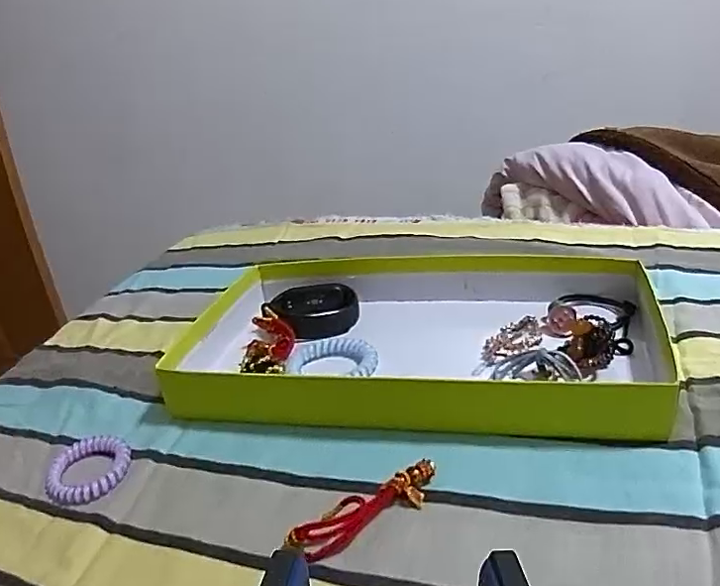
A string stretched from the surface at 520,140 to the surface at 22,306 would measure 122 centimeters.
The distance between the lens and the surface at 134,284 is 57 centimeters.
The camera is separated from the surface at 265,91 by 136 centimeters.
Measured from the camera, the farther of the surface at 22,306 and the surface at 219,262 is the surface at 22,306.
